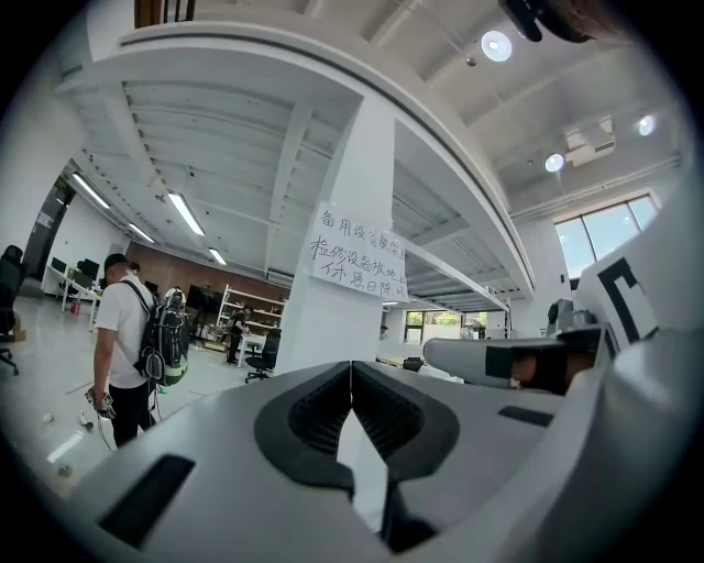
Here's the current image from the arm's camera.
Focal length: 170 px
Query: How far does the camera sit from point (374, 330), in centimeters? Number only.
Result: 39.8
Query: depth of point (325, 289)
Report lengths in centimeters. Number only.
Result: 35.2
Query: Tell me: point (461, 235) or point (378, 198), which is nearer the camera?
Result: point (378, 198)
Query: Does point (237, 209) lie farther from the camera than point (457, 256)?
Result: no
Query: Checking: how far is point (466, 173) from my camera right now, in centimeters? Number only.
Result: 116.8
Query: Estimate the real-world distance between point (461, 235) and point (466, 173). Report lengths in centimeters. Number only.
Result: 107.0
